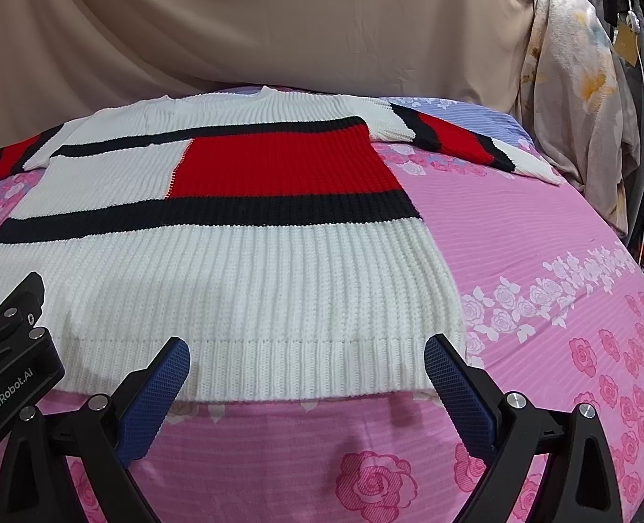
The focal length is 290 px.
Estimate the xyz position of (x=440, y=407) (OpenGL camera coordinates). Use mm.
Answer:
(64, -77, -134)

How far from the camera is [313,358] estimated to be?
0.146 metres

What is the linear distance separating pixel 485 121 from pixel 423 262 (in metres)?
0.503

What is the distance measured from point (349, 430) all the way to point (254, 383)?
5.2cm

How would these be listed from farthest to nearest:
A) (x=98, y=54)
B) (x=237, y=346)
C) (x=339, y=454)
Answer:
1. (x=98, y=54)
2. (x=237, y=346)
3. (x=339, y=454)

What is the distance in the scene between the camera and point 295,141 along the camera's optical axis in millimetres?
333

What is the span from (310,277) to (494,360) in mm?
133

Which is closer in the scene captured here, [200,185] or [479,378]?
[479,378]

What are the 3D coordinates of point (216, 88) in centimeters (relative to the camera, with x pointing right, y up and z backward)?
(-22.6, 38.0, -53.5)

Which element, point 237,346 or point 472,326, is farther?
point 472,326

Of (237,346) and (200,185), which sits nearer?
(237,346)

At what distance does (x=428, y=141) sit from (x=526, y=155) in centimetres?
25.4

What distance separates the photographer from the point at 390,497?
0.100 meters

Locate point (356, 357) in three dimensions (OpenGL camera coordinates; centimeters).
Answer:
(1.8, -5.0, -14.7)

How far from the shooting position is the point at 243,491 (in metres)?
0.096

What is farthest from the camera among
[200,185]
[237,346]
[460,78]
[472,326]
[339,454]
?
[460,78]

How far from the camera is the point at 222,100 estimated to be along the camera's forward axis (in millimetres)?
434

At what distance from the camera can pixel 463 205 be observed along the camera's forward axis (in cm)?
29.1

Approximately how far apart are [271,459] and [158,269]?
13.4 cm

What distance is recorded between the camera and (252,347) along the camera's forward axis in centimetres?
14.5

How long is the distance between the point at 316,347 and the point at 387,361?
3.8 cm

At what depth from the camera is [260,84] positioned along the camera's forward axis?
0.536m

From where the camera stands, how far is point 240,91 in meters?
0.505
